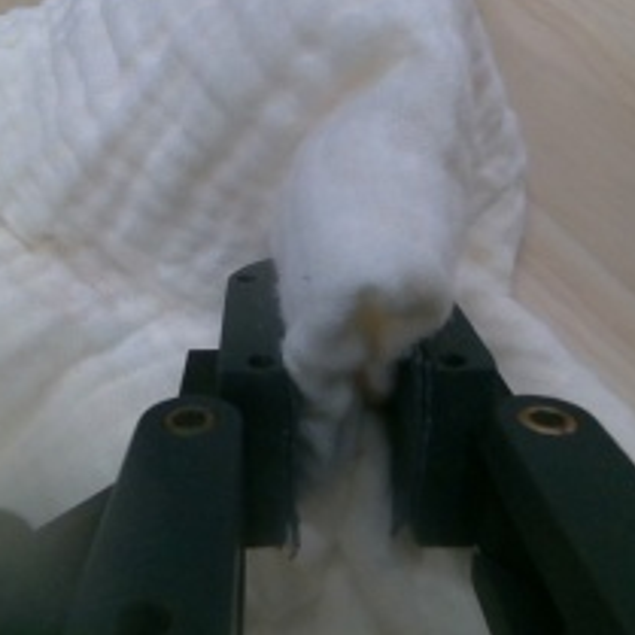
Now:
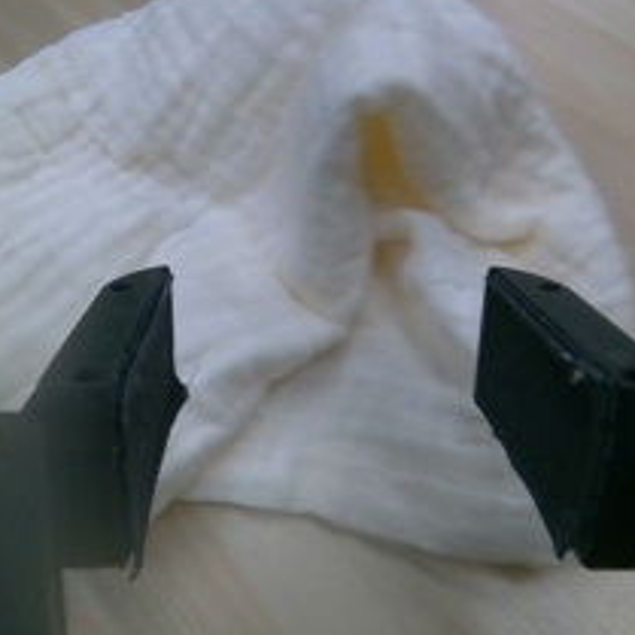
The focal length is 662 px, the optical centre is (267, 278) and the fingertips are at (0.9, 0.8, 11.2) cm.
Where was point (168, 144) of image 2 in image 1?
[88, 230]
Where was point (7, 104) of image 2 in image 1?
out of view
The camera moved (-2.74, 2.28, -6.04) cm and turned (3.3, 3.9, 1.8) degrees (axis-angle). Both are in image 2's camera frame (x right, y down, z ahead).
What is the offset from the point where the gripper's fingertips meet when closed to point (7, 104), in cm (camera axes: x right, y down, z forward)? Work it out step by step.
Match in image 1: out of view, so can't triangulate
Estimated depth ≈ 18.5 cm
Right of the camera = (x - centre x) × depth / focal length = (7 - 267) × 18.5 / 662 = -7.3 cm
Down from the camera = (y - centre y) × depth / focal length = (104 - 278) × 18.5 / 662 = -4.9 cm
From the fingertips = (right, down, depth) - fingertips = (-7.3, -4.9, 18.5) - (0.9, 0.8, 11.2) = (-8.2, -5.7, 7.3) cm
Would closing now pinch that exact spot? no
